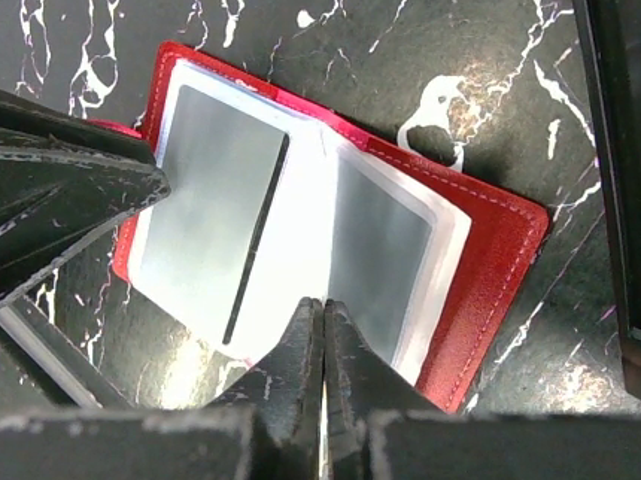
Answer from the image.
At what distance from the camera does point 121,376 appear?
Close to 283 mm.

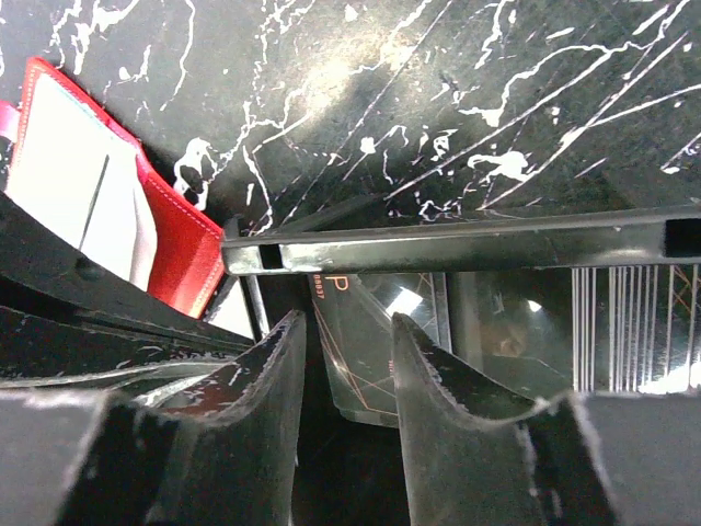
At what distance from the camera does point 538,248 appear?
Close to 86 mm.

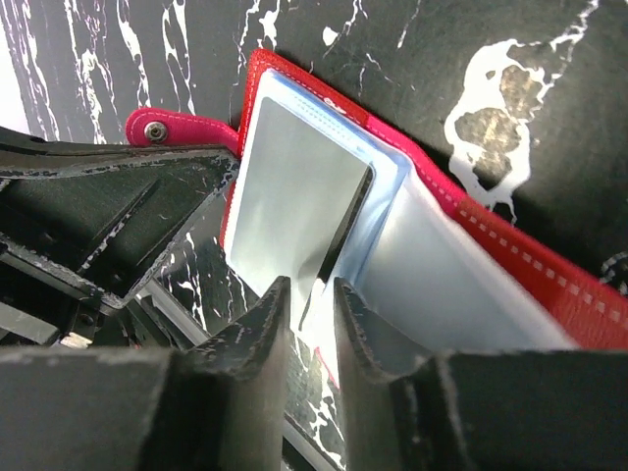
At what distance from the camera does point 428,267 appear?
Close to 116 mm.

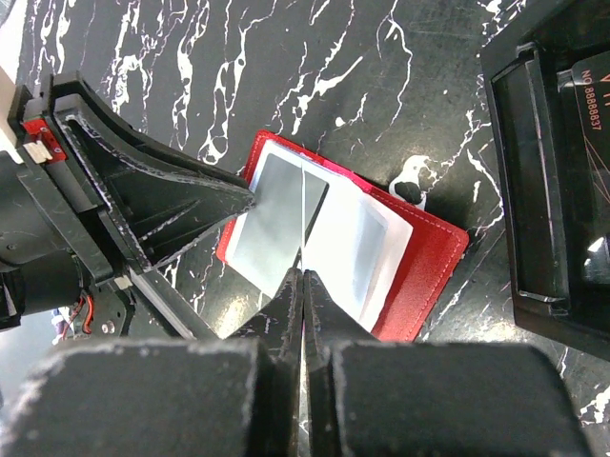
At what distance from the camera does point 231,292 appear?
Close to 295 mm.

